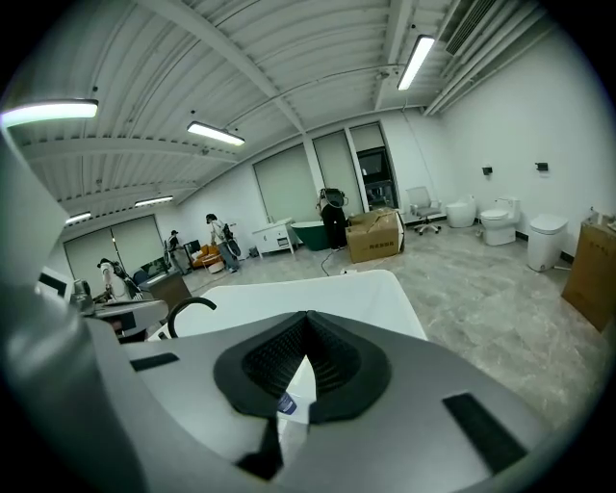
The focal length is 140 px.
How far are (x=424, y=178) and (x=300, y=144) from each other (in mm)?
3022

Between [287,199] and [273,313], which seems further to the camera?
[287,199]

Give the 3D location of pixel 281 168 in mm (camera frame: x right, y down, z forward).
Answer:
(-726, -2033, 3508)

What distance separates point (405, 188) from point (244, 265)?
431.9cm

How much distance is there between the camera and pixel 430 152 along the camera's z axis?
2.35 metres

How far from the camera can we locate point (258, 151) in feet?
10.47

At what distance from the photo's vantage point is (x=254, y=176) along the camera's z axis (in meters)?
3.66

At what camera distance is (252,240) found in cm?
415.2

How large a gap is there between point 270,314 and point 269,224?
9.606 feet

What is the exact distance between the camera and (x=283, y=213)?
12.606 feet

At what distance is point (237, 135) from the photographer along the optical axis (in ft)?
7.97

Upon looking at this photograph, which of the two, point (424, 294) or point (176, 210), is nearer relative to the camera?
point (424, 294)

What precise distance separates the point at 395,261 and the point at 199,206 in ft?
19.55

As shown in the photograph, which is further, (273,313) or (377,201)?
(377,201)

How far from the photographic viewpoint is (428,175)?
251.7 centimetres

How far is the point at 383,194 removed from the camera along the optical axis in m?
3.14

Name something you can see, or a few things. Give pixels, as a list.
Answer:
- bottle (286, 403)

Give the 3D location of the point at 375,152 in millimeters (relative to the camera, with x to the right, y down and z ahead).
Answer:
(1545, -2172, 2886)
